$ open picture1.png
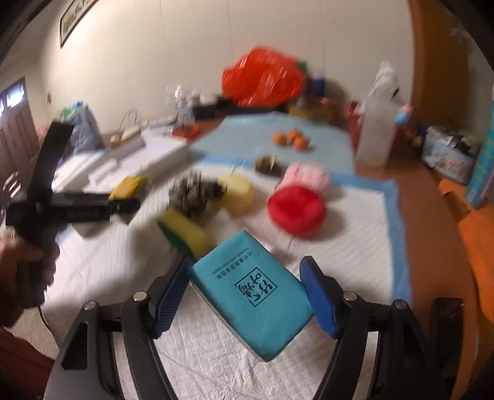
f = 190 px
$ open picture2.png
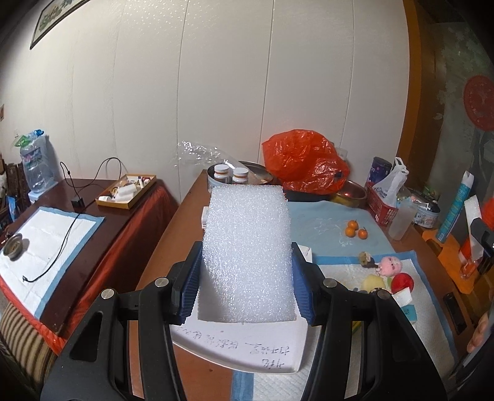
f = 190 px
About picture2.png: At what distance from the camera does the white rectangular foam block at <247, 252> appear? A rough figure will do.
The distance from the camera to the white rectangular foam block at <247, 252> is 0.11 meters.
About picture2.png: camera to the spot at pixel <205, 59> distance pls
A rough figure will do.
The spot at pixel <205, 59> is at a depth of 0.64 meters.
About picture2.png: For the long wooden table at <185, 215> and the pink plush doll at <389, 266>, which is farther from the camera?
Between the long wooden table at <185, 215> and the pink plush doll at <389, 266>, the one lying at greater depth is the long wooden table.
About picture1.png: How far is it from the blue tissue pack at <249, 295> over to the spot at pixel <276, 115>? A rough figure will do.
From the blue tissue pack at <249, 295> to the spot at pixel <276, 115> it is 0.54 meters.
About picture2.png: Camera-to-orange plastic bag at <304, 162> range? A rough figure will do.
The orange plastic bag at <304, 162> is at a depth of 0.63 meters.
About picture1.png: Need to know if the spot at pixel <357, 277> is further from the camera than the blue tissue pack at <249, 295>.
Yep.
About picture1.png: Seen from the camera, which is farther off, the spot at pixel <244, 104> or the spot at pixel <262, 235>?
Checking the spot at pixel <244, 104> against the spot at pixel <262, 235>, the farther from the camera turns out to be the spot at pixel <244, 104>.
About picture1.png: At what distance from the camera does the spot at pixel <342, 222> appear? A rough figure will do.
From the lens, the spot at pixel <342, 222> is about 0.24 meters away.
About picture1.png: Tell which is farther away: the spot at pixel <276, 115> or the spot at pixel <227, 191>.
Between the spot at pixel <276, 115> and the spot at pixel <227, 191>, the object deeper in the scene is the spot at pixel <276, 115>.
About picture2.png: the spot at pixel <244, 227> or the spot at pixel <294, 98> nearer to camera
Of the spot at pixel <294, 98> and the spot at pixel <244, 227>, the one nearer the lens is the spot at pixel <244, 227>.
